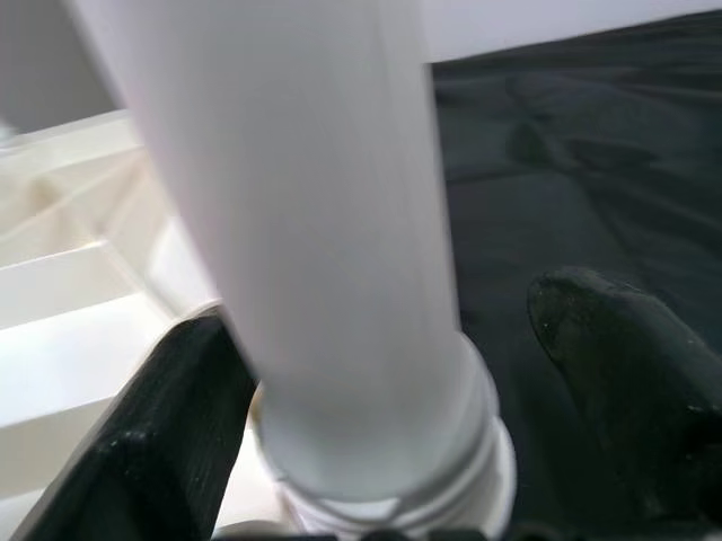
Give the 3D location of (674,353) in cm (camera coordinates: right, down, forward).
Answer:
(4.3, 1.2, 6.3)

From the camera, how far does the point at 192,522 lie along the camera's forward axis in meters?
0.064

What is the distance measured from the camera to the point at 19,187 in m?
0.397

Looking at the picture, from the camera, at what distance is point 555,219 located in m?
0.264

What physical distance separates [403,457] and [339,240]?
3.8 centimetres

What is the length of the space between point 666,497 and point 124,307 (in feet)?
0.822

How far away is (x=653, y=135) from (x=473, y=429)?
349 mm

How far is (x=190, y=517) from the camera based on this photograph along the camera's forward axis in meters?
0.064

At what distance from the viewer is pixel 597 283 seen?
8.1 cm

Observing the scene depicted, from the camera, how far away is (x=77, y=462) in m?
0.057

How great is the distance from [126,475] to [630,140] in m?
0.380

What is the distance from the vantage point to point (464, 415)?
0.249 ft

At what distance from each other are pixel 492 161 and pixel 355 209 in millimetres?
309

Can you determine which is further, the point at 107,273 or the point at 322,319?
the point at 107,273

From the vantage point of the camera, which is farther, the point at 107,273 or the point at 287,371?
the point at 107,273

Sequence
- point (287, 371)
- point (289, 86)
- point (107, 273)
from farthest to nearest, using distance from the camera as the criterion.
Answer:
point (107, 273) → point (287, 371) → point (289, 86)

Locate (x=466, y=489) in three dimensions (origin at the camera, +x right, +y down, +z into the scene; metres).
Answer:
(0.018, 0.038, 0.077)

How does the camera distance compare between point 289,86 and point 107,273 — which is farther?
point 107,273

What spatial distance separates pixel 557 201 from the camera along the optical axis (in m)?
0.281

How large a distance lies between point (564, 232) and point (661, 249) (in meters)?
0.046

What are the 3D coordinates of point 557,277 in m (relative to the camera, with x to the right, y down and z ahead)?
(0.039, 0.003, 0.091)

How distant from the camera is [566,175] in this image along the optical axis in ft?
1.011

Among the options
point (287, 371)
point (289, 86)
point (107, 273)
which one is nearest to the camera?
point (289, 86)
